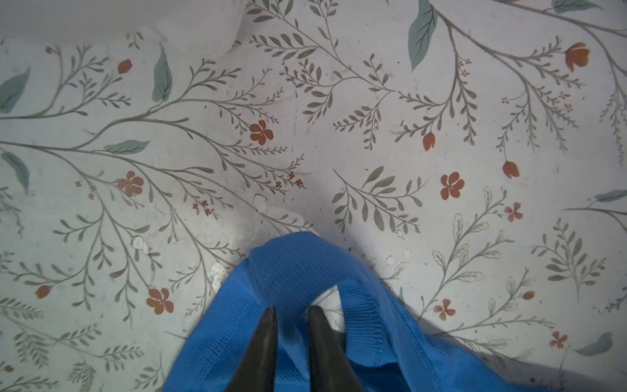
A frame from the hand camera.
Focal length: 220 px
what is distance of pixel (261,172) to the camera The depth is 143 mm.
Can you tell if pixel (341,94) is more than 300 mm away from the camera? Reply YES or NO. NO
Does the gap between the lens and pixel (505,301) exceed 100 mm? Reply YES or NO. YES
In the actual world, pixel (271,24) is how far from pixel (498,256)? ~204 mm
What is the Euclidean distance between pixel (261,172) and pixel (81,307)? Roughly 152 mm.
